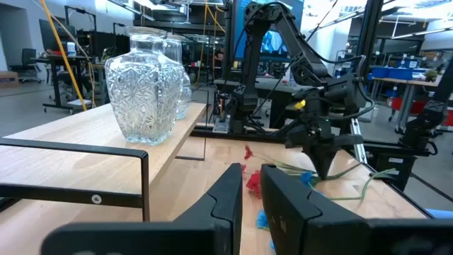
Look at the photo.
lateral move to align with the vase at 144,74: 10.1 centimeters left.
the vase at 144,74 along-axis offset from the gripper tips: 15.4 centimeters.
